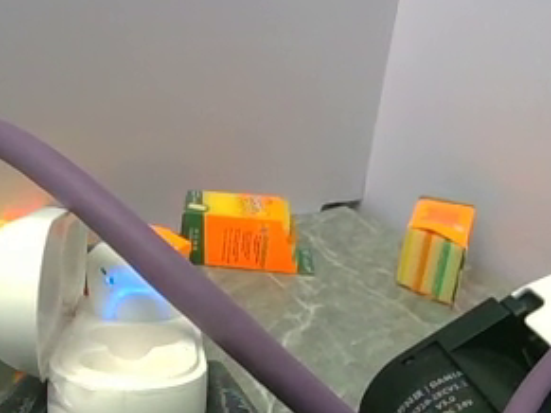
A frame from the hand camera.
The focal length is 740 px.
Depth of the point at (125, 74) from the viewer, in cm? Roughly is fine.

Approximately 83 centimetres

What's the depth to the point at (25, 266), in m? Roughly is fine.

Approximately 0.10 metres

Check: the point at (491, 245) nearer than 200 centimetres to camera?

Yes

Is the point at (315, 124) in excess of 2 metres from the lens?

No

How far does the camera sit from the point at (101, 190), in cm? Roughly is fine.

Approximately 12 centimetres

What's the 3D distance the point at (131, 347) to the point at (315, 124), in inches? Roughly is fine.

Approximately 37 inches

